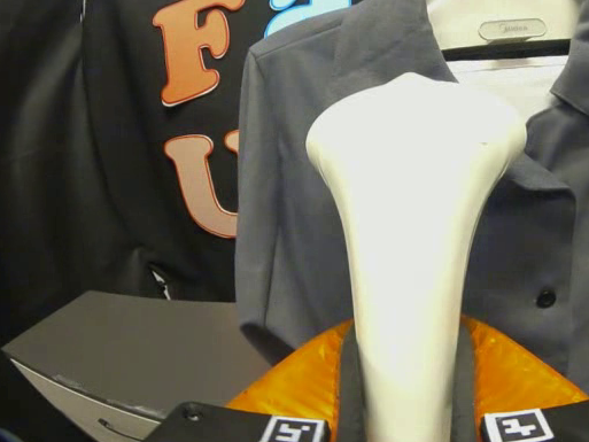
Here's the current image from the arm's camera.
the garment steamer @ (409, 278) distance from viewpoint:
12cm
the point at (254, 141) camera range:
24cm
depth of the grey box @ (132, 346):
52cm
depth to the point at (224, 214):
106cm
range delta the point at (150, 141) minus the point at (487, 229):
82cm
